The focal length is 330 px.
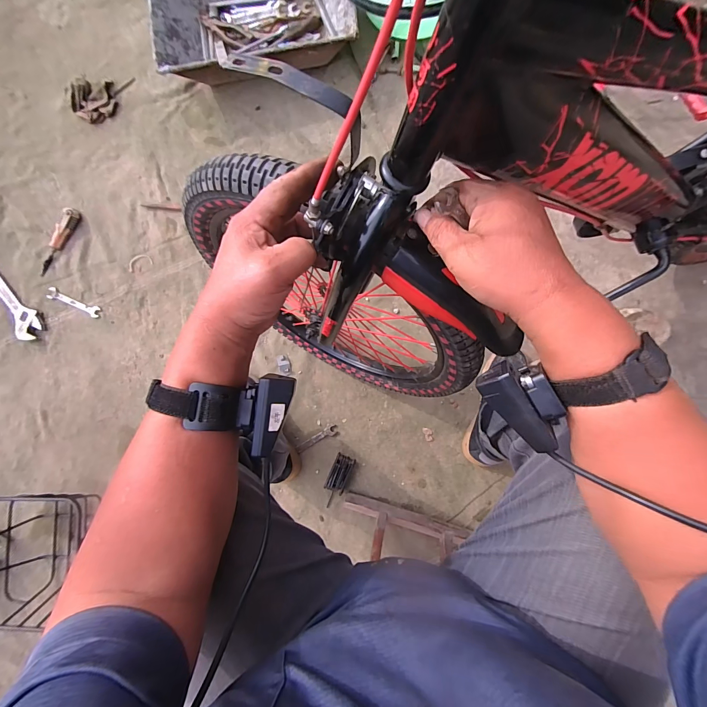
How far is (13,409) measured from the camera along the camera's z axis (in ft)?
2.700

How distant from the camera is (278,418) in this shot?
0.284m

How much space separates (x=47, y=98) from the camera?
82.6cm

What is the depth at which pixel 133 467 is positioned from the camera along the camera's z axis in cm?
23.8

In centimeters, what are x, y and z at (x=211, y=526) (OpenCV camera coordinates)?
(-11.1, 13.4, 25.5)

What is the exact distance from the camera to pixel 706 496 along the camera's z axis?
0.652 ft

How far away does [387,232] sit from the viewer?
276 millimetres

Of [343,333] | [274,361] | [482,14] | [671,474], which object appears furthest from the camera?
[274,361]

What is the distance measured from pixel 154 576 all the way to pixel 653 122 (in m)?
1.205

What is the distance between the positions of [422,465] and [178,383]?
2.052 feet

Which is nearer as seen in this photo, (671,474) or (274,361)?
(671,474)

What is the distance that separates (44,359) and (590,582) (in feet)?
3.718

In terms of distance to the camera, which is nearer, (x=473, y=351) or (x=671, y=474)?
(x=671, y=474)

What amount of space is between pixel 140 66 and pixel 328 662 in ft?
4.028

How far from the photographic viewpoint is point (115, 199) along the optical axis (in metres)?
0.821

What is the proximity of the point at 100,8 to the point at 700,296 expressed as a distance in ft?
5.355

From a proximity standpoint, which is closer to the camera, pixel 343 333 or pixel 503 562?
pixel 503 562

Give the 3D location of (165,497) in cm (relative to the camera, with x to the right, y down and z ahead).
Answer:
(-13.4, 10.2, 23.3)

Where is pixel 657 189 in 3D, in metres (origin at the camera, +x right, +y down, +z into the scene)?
(0.322, -0.174, 0.348)

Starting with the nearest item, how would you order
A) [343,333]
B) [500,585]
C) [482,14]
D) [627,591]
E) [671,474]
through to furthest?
[482,14] < [671,474] < [627,591] < [500,585] < [343,333]

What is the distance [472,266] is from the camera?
22.8 centimetres

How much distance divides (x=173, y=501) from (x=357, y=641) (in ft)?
0.565

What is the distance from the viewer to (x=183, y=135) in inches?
32.63
